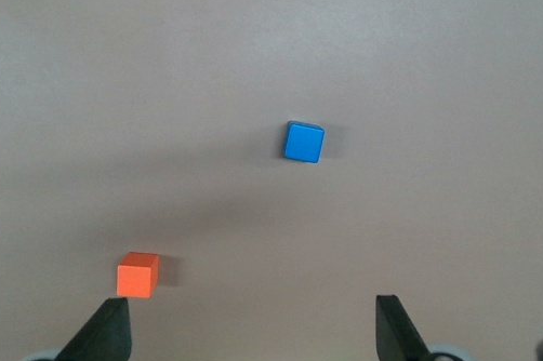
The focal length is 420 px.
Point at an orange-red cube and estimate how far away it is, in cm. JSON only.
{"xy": [137, 270], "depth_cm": 62.2}
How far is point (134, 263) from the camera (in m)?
0.64
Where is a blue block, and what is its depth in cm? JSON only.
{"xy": [305, 137], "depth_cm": 59.5}
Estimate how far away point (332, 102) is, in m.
0.63
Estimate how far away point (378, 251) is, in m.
0.68
